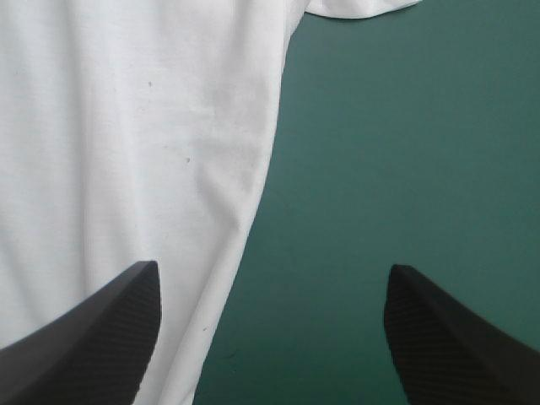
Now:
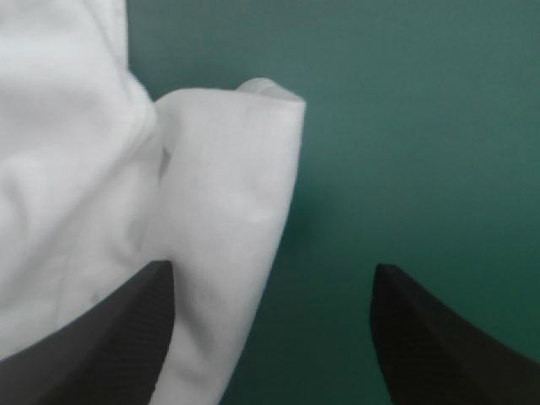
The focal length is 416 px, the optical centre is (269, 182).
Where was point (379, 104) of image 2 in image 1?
[397, 178]
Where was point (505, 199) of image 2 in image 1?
[458, 247]
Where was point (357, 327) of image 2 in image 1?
[365, 305]
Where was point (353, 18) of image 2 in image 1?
[391, 132]
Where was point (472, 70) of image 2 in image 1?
[447, 172]
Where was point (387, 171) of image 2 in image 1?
[396, 215]
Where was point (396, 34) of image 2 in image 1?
[411, 144]
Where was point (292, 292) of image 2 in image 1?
[333, 273]
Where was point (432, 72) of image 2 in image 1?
[427, 168]
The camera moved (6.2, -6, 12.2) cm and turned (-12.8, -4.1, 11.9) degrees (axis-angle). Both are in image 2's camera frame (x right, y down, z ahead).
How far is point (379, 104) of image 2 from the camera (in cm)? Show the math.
Same point in image 1: (397, 178)
Lens distortion: small
With the camera's turn undone = (397, 178) rotated by (12.8, 4.1, -11.9) degrees = (422, 51)
Disparity in y = 51 - 104 = -53 px
Pixels from centre = 51 - 182 = -131 px
Depth = (focal length * move down - pixels from centre * move ahead) / disparity = (416 * (-6) - (-131) * 12.2) / (-53) = (-2496 - (-1598.2)) / (-53) = -897.8 / (-53) = 16.9 cm
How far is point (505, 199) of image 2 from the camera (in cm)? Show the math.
Same point in image 1: (458, 247)
Lens distortion: small
With the camera's turn undone = (458, 247) rotated by (12.8, 4.1, -11.9) degrees = (495, 110)
Disparity in y = 110 - 199 = -89 px
Pixels from centre = 110 - 182 = -72 px
Depth = (focal length * move down - pixels from centre * move ahead) / disparity = (416 * (-6) - (-72) * 12.2) / (-89) = (-2496 - (-878.4)) / (-89) = -1617.6 / (-89) = 18.2 cm
